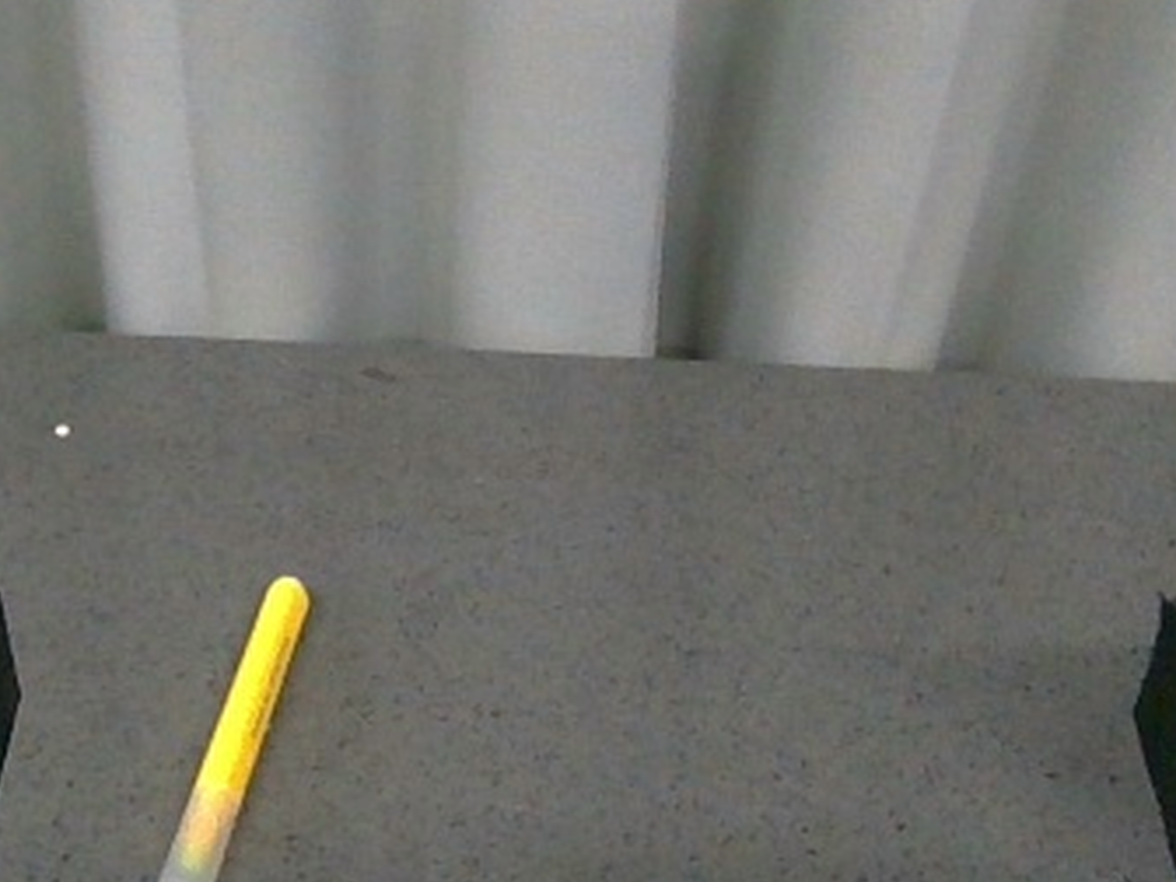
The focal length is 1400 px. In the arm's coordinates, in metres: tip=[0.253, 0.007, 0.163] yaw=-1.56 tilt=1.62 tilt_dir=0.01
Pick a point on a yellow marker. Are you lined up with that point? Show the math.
Yellow marker: at (222, 778)
Going straight down, the gripper lands: below the picture
Error right in the picture ~ -0.067 m
Error up in the picture ~ 0.242 m
Picture right, in the arm's axes = (cos(yaw), sin(yaw)) = (cos(-1.56), sin(-1.56)) = (0.011, -1.000)
Picture up, in the arm's axes = (-sin(yaw), cos(yaw)) = (1.000, 0.011)
Move = error right * picture right + error up * picture up = -0.067 * (0.011, -1.000) + 0.242 * (1.000, 0.011) = (0.241, 0.070) m
Target = tip + move = (0.253, 0.007) + (0.241, 0.070) = (0.494, 0.077) m
Length of the move = sqrt(0.241**2 + 0.070**2) = 0.251 m
Lined up (within 0.02 m)? 0.251 >= 0.02, so no
